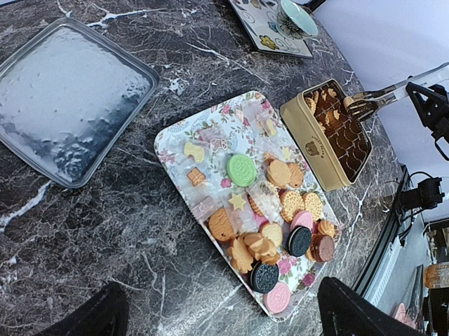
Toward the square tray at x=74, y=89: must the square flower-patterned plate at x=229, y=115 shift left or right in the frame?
left
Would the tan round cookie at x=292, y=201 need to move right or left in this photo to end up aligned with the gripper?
left
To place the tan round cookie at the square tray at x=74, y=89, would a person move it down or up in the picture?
up
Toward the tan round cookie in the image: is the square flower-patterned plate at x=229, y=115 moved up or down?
down
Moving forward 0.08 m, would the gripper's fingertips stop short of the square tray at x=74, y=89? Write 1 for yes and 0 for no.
1
